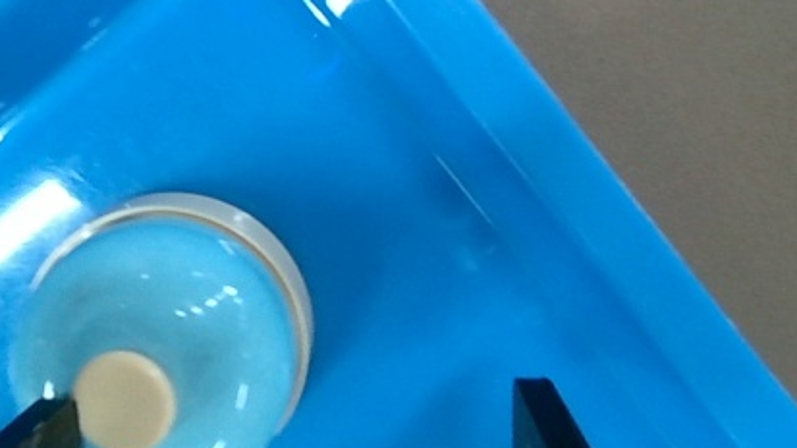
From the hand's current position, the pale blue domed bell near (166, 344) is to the left.
